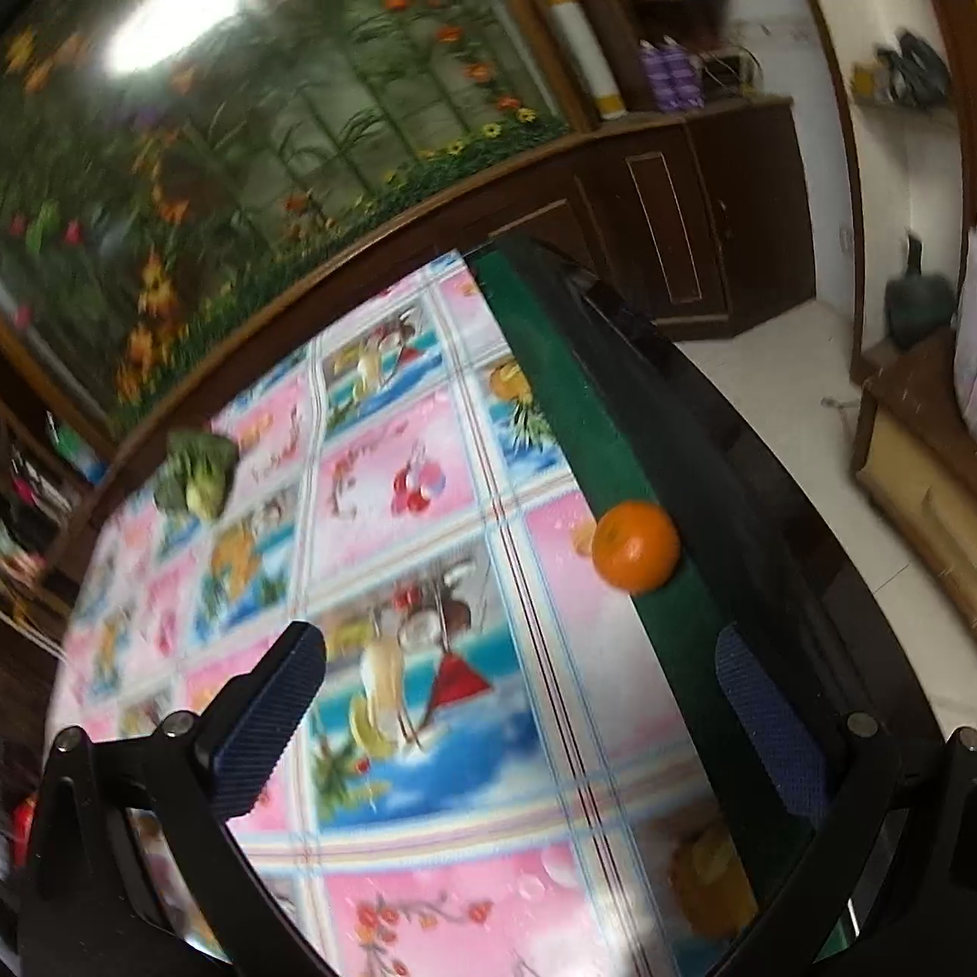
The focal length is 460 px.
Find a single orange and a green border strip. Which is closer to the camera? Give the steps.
Single orange: pixel (634, 545), depth ≈ 16.4 cm
Green border strip: pixel (563, 361), depth ≈ 29.7 cm
Compare the depths: 16.4 < 29.7
Closer: single orange
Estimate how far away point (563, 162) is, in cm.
94.3
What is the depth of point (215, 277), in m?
0.981
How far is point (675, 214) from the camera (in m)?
1.011
